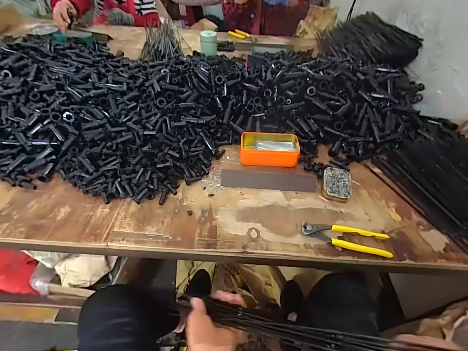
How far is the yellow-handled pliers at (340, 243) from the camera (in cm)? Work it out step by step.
Opposite edges: (301, 233), (391, 252)
Actual span across the line of sight ≈ 18.0 cm
Span in pixels = sqrt((391 - 301)^2 + (252 - 233)^2) = 92 px
Focal length ≈ 240 px
Distance = focal length * actual span / span in pixels = 240 * 18.0 / 92 = 47.0 cm
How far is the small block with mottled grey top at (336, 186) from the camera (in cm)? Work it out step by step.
Opposite edges: (336, 167), (336, 201)
Actual span across the line of sight ≈ 7.7 cm
Span in pixels = 201 - 167 = 34 px
Distance = focal length * actual span / span in pixels = 240 * 7.7 / 34 = 54.4 cm
